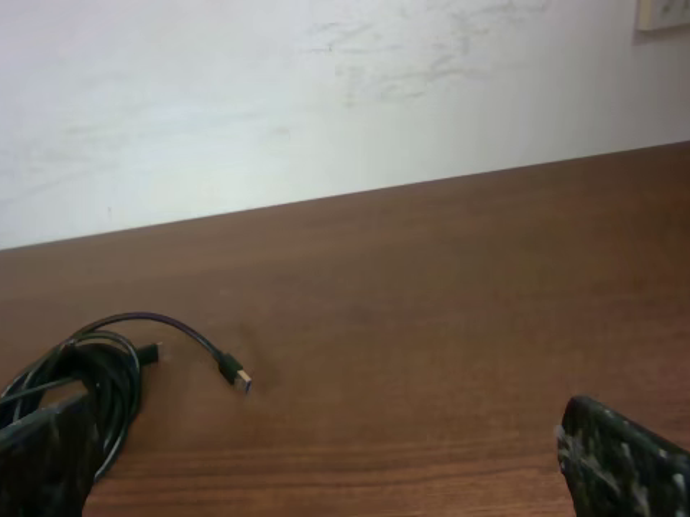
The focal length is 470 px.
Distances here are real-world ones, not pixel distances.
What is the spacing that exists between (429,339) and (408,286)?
0.246 ft

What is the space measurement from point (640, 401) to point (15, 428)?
320 mm

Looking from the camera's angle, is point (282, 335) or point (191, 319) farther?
point (191, 319)

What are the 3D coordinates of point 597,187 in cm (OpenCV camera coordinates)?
(28.3, -8.0, 52.8)

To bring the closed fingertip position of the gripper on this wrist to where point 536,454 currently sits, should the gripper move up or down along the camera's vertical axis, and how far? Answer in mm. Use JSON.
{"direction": "down", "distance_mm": 77}

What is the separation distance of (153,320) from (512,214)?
15.27 inches

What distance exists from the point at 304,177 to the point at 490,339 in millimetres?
352

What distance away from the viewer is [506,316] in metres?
0.37

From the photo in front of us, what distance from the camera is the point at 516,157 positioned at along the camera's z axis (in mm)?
604

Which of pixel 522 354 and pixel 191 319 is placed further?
pixel 191 319

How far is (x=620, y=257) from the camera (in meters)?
0.41

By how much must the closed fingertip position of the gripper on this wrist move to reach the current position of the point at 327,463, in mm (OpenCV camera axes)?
(-8, 90, 188)

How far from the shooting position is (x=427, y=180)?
2.032 ft

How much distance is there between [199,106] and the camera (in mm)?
569

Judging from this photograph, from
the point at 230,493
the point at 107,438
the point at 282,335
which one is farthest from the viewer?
the point at 282,335

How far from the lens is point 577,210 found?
492 millimetres

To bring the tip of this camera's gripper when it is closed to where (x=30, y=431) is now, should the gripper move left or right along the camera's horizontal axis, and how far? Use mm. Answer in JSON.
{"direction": "left", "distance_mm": 48}

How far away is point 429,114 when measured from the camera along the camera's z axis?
57.5 cm

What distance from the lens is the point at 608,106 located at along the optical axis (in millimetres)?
572

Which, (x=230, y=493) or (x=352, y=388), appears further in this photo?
(x=352, y=388)

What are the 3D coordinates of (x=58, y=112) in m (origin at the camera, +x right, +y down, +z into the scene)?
(-0.361, -0.184, 0.571)

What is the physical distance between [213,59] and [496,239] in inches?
14.98

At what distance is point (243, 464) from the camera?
11.46 inches

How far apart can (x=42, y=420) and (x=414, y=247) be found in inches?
16.80

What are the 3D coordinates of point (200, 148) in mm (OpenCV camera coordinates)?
(-187, -142, 595)

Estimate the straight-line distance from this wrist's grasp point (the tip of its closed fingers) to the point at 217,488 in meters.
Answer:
0.23

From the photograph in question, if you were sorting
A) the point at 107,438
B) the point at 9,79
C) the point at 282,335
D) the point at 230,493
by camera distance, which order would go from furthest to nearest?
the point at 9,79, the point at 282,335, the point at 107,438, the point at 230,493
